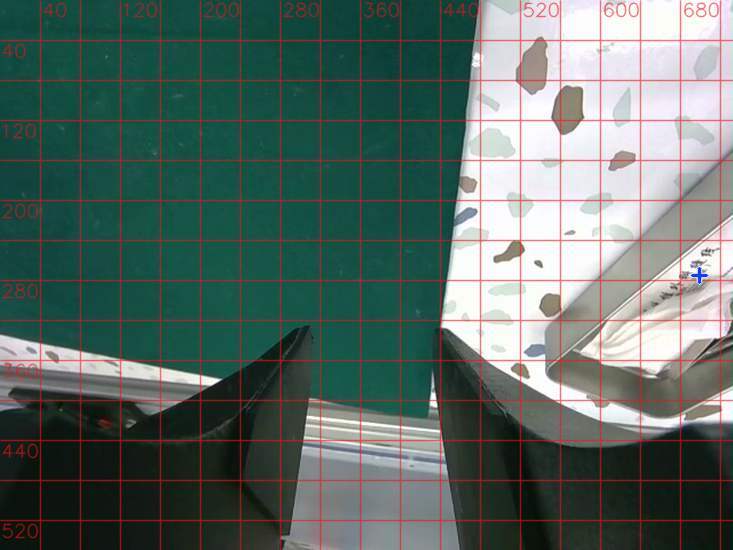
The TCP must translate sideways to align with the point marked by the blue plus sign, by fifteen centimetres to the right.
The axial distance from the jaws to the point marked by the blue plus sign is six centimetres.
